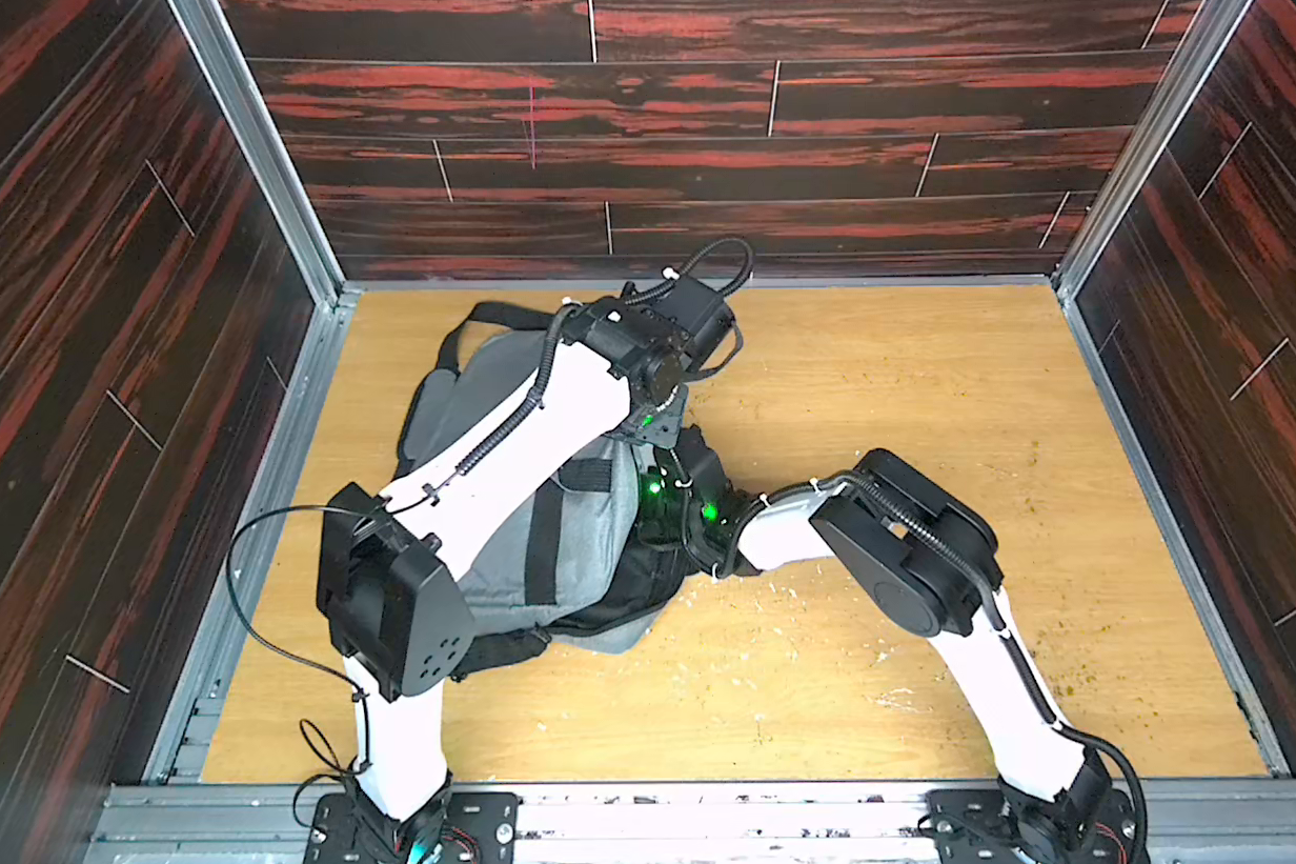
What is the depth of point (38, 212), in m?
0.687
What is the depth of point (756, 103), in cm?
99.5
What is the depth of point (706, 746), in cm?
80.9
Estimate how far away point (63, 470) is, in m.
0.717
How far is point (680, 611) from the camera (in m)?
0.897
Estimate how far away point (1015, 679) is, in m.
0.612
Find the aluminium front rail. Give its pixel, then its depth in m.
(729, 852), 0.739 m
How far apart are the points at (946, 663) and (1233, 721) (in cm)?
44.6
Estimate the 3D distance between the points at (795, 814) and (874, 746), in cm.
10.8
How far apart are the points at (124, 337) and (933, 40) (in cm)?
96.7
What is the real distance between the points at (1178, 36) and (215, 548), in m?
1.344
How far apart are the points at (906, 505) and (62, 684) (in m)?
0.776
